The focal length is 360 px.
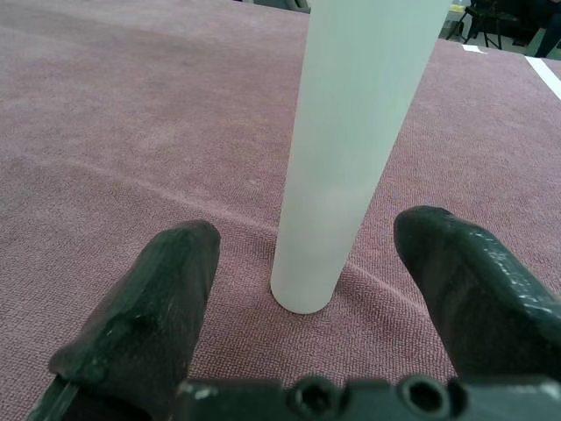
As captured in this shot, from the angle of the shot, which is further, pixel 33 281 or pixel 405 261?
pixel 33 281

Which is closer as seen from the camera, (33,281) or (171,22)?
(33,281)

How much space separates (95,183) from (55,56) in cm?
24.2

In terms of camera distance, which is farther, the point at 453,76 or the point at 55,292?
the point at 453,76

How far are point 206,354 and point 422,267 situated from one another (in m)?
0.085

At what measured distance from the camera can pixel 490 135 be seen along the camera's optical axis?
32.7cm

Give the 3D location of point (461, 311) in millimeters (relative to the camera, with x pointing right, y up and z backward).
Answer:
(38, -23, -75)

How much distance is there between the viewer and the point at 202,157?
0.793 ft

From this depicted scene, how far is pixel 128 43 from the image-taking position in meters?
0.424

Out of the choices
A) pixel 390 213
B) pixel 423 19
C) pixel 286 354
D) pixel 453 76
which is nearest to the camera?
pixel 423 19

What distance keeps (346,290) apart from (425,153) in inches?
6.59

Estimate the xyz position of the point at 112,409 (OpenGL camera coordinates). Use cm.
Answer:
(-2.9, -3.5, -6.0)

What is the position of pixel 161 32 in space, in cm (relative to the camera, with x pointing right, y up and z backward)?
(-16.2, 23.1, -47.6)

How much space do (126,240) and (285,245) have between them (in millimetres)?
91

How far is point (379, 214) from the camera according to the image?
0.212 metres

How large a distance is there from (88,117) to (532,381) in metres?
0.299

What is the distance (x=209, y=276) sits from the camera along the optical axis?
0.103 meters

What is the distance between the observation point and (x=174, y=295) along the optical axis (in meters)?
0.069

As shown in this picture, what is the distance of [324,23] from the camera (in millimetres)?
82

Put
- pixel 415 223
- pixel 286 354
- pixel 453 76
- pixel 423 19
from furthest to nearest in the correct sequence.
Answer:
pixel 453 76 → pixel 286 354 → pixel 415 223 → pixel 423 19

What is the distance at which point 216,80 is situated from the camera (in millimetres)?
360

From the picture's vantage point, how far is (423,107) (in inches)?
14.36

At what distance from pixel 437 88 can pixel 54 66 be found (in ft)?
1.358
